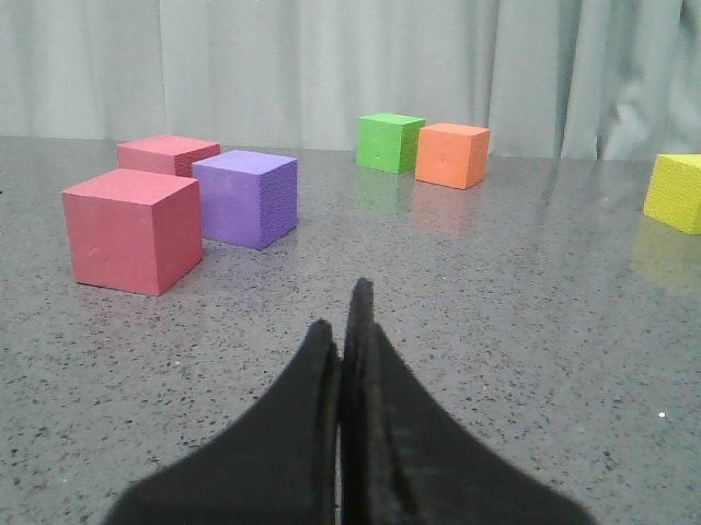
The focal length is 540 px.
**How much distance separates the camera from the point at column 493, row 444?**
roughly 229 mm

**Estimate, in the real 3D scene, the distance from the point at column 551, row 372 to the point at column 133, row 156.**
roughly 355 mm

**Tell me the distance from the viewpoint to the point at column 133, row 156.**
roughly 445 mm

